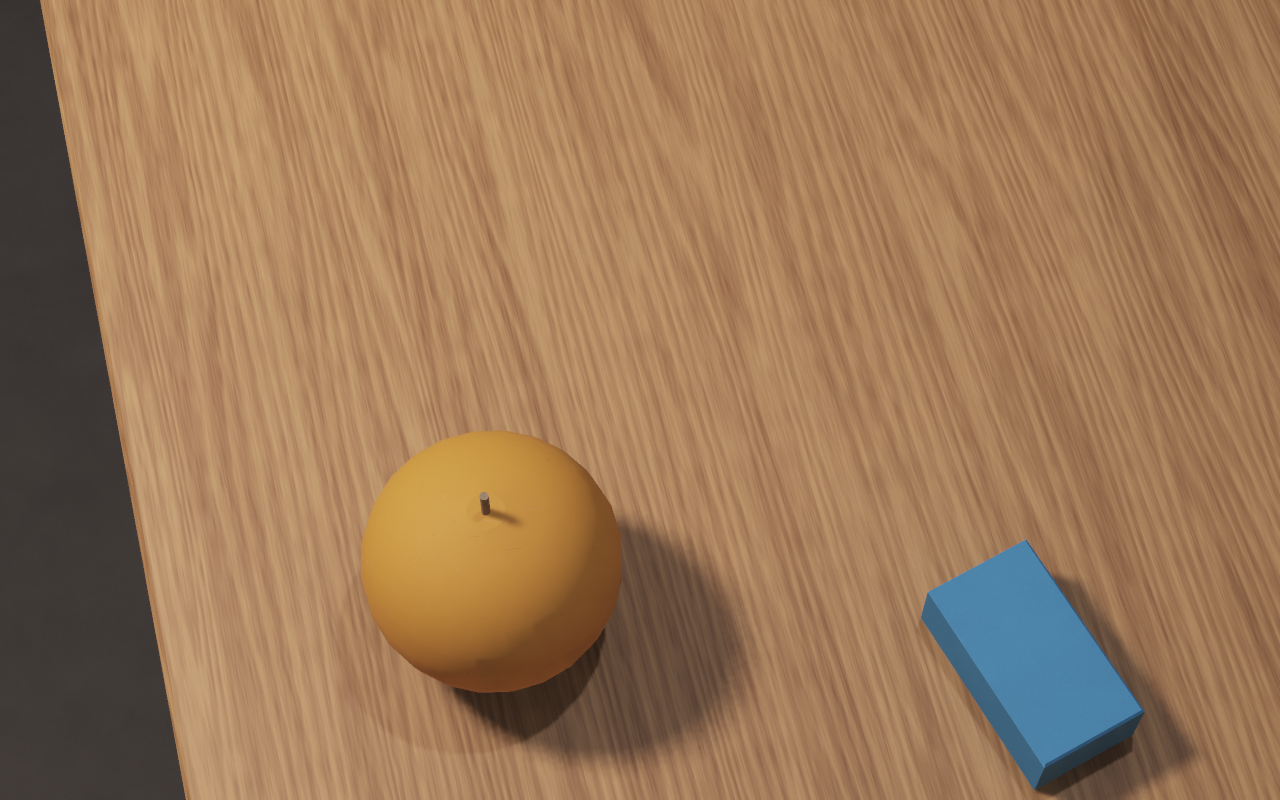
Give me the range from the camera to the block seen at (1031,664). 0.730 metres
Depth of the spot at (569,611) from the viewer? 0.704 metres
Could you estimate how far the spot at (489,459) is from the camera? 0.710 metres
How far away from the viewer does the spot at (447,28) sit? 0.855 metres
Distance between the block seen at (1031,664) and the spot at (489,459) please 0.167 metres
